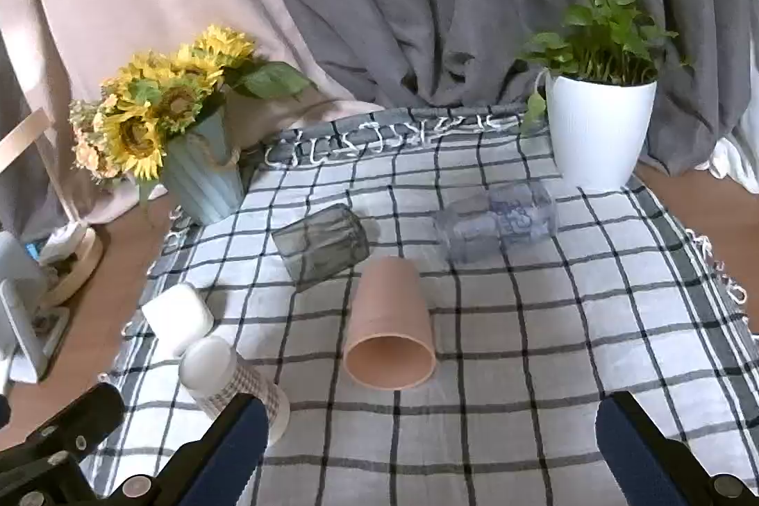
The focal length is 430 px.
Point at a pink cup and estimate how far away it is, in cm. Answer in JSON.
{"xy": [403, 324], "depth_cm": 33.5}
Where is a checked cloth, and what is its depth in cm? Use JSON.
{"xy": [465, 486], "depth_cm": 30.0}
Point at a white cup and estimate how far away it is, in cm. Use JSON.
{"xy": [214, 374], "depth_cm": 29.2}
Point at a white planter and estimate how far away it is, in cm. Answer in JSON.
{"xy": [596, 123], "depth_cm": 45.1}
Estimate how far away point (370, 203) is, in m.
0.569
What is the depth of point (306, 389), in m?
0.380
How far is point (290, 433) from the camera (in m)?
0.348
